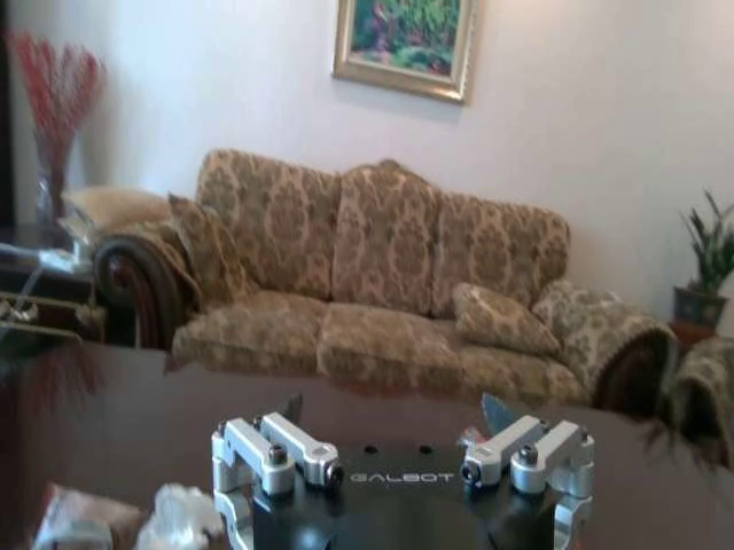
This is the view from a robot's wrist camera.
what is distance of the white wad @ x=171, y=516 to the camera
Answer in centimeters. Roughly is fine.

48 centimeters

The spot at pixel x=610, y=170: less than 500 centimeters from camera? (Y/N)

Y

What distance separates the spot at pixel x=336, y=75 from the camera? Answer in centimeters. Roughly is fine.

218 centimeters

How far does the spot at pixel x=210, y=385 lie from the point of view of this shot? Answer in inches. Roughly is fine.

35 inches

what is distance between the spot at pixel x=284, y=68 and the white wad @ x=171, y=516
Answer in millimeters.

2052 millimeters

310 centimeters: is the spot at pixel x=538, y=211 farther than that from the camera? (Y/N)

N

